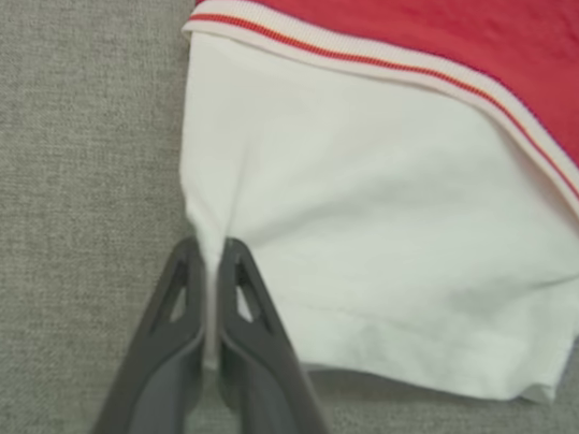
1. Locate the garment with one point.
399,213
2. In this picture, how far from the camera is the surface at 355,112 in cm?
16.5
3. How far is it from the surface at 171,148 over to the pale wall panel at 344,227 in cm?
No pale wall panel in this image
